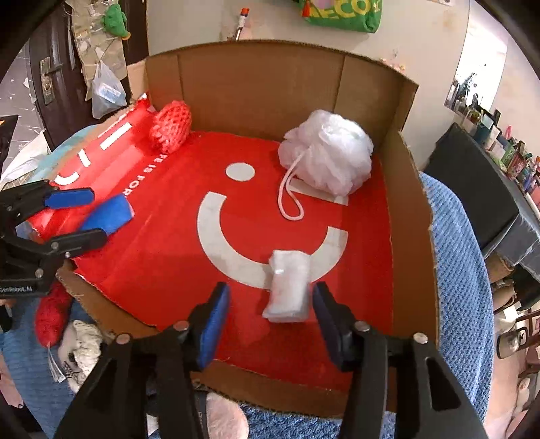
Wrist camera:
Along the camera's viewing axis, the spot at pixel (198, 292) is 0.136 meters out.
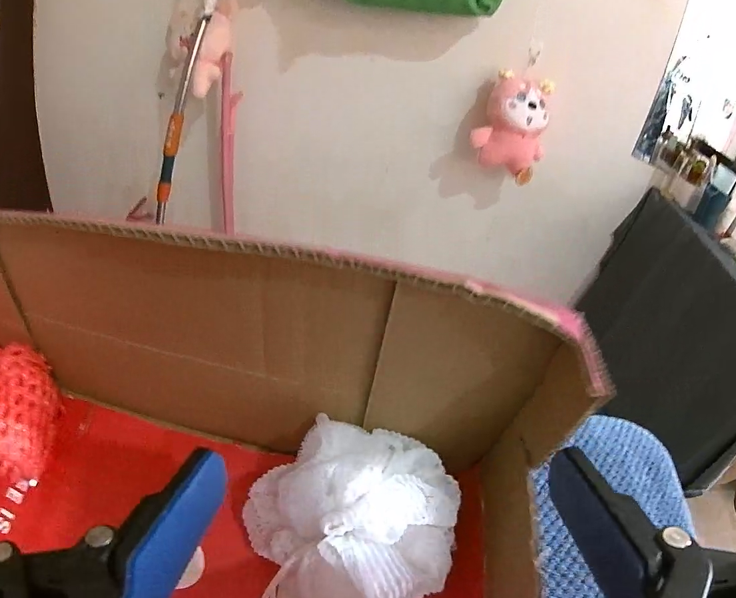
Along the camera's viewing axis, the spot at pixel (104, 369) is 0.190 meters out.
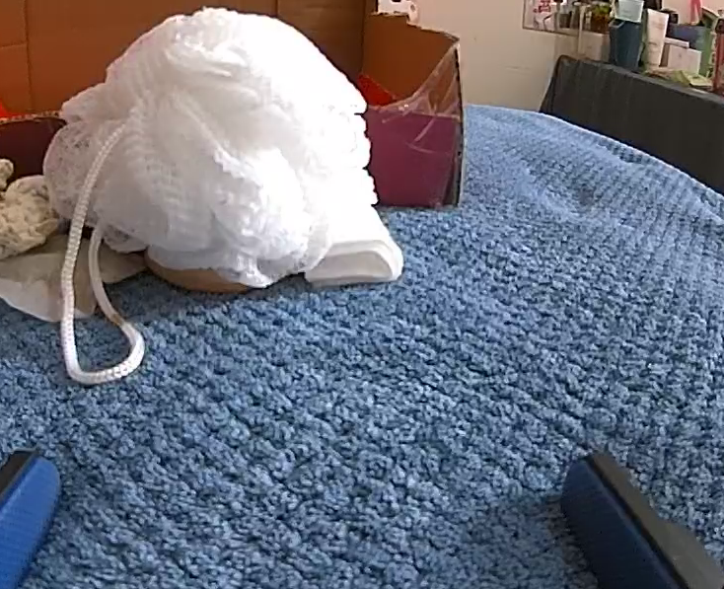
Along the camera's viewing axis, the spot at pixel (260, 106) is 0.141 meters out.
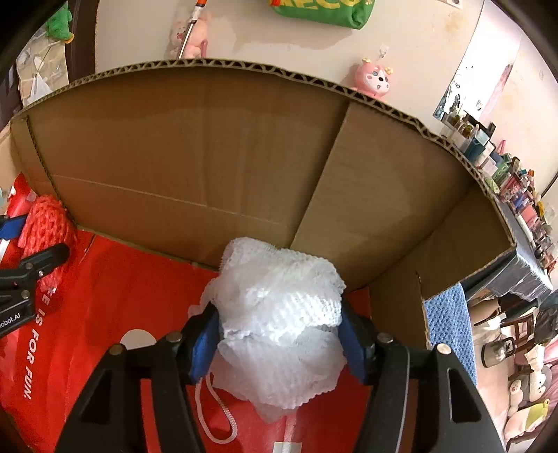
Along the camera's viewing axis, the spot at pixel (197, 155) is 0.078 meters out.
